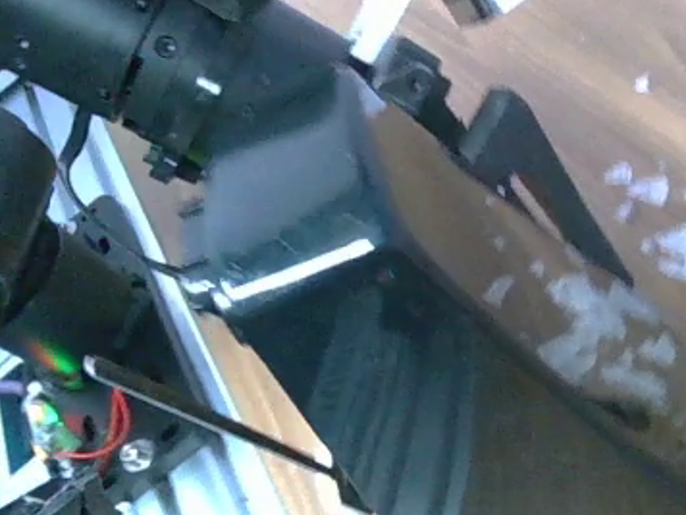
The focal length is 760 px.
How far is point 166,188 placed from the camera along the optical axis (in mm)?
469

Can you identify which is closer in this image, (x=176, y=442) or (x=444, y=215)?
(x=444, y=215)

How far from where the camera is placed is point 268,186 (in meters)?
0.106

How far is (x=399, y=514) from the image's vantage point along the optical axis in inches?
4.96

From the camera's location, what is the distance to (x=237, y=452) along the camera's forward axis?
1.108 ft

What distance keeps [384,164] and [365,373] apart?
1.12 inches

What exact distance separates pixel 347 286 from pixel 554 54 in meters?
0.315

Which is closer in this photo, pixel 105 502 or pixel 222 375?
pixel 105 502

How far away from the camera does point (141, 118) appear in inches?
8.65

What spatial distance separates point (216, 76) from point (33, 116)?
437 millimetres

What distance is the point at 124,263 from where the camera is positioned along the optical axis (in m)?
0.436

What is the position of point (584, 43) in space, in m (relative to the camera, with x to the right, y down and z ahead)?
(0.121, -0.107, 0.365)

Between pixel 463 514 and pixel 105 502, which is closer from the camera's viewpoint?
pixel 105 502

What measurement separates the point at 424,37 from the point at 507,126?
9.98 inches

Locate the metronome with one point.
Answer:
(369, 363)

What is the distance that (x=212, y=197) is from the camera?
0.368 feet

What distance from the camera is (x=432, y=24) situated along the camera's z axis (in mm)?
430

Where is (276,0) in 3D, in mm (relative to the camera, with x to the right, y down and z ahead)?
(-19, -74, 219)
